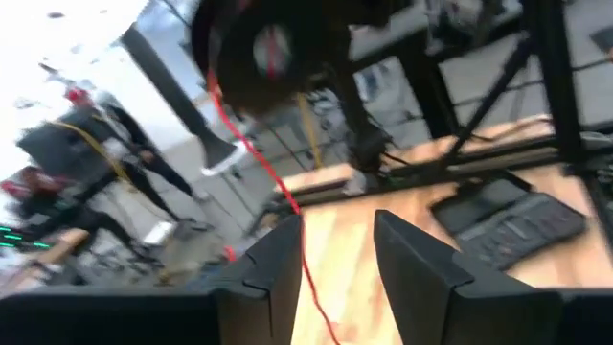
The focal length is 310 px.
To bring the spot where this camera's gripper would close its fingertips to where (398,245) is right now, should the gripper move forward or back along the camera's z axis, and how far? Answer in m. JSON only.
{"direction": "back", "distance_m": 0.026}

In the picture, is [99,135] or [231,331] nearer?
[231,331]

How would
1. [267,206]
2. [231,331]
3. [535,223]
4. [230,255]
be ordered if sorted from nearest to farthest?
1. [231,331]
2. [535,223]
3. [230,255]
4. [267,206]

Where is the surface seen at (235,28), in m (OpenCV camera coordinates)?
(-0.036, -0.073, 0.152)

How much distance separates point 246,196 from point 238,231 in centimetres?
56.7

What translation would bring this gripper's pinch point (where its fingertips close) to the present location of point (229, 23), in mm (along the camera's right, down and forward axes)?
(-49, -94, 42)

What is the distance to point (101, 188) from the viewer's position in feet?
8.578

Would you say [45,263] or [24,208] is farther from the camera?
[24,208]

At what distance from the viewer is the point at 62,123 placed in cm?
241.1

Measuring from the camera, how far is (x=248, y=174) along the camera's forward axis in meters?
3.747

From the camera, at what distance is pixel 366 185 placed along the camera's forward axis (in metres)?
0.752

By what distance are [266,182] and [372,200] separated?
2596mm

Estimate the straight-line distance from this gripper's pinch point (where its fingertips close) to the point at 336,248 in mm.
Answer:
575

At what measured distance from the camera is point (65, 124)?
2413mm

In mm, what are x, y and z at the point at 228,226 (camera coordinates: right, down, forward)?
(-754, 479, 2903)

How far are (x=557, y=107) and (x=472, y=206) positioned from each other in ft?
0.666

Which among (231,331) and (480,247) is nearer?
(231,331)

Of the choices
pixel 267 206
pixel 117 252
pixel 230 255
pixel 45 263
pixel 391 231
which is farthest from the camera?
pixel 117 252

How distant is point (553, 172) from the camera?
1.752 ft

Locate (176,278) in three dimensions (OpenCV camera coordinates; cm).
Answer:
(-110.9, 86.3, 258.7)

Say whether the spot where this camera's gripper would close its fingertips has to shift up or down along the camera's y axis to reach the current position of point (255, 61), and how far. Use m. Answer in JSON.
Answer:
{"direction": "up", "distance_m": 0.079}

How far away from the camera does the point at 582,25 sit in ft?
7.927

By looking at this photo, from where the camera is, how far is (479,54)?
10.008 feet

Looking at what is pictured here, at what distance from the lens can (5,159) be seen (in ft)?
8.418

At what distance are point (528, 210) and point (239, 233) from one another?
7.998 ft

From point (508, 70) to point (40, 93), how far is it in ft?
13.202

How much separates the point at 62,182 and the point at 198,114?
4.435 feet
